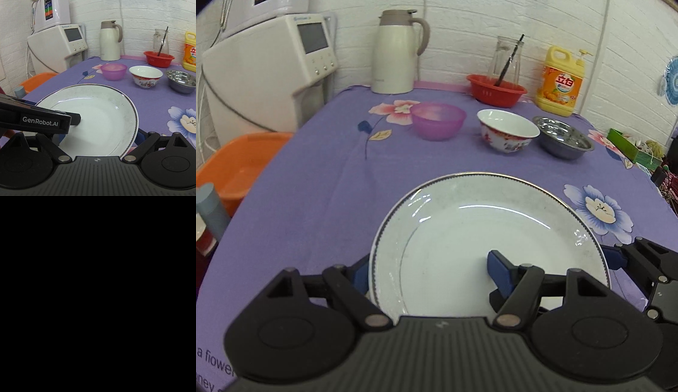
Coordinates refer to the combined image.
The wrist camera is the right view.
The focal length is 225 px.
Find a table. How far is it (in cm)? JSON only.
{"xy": [323, 193], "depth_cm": 24.4}
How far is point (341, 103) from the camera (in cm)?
47.8
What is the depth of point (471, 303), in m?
0.132
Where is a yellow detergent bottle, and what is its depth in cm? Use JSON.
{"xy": [561, 83], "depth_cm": 57.6}
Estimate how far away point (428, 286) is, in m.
0.136
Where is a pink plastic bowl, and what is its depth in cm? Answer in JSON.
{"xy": [438, 124], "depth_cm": 33.7}
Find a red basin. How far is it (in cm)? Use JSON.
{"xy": [496, 94], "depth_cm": 54.1}
